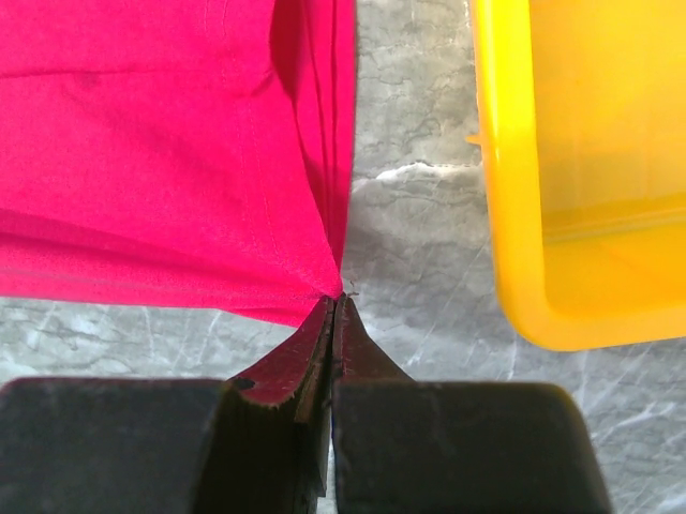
The distance from the surface at column 89, row 187 to the yellow tray near column 515, row 214 is 6.6 inches.
The straight-line distance between the surface at column 641, row 401 and the surface at column 415, row 257 is 5.1 inches.
The surface at column 415, row 257 lies at roughly 7.2 inches from the camera.
Checking the surface at column 149, row 63 against the surface at column 615, row 315, the farther from the camera turns out to be the surface at column 149, row 63.
The depth of the yellow tray near column 515, row 214 is 4.5 inches.
Going straight from the surface at column 461, row 96 to the surface at column 615, row 315 covers 3.8 inches.
From the lens, the surface at column 461, row 96 is about 6.4 inches away.
Measured from the camera, the surface at column 641, row 401 is 7.7 inches away.
